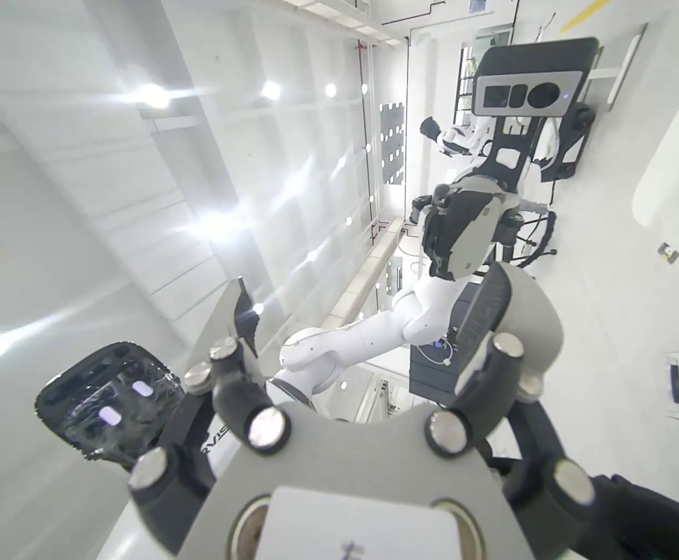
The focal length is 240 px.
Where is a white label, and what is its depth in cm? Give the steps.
Pixel: (307, 524)
Opposite edges: (265, 523), (456, 523)
Span in the image = 456 - 265 = 191 px
Actual span ≈ 3.7 cm
Distance from the camera = focal length * actual span / span in the image = 240 * 3.7 / 191 = 4.6 cm
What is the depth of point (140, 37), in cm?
338.7
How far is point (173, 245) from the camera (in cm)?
404.4
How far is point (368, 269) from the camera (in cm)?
848.8
